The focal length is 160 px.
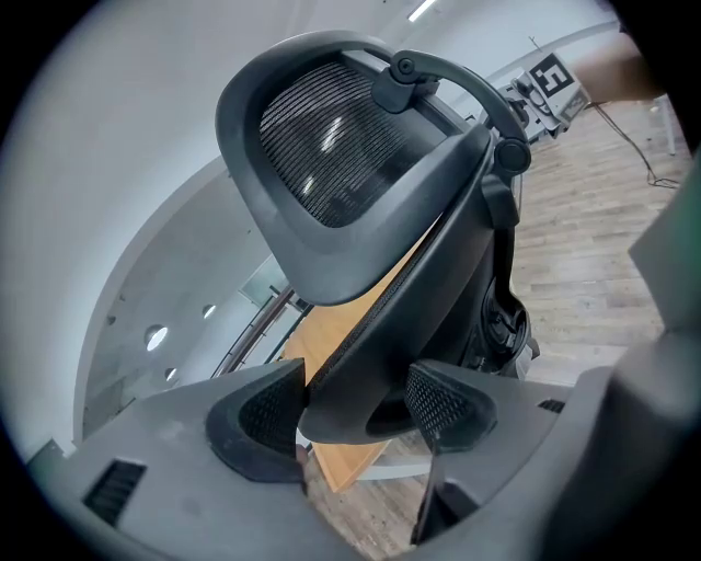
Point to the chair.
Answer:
(362,187)

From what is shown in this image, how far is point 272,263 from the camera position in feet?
22.679
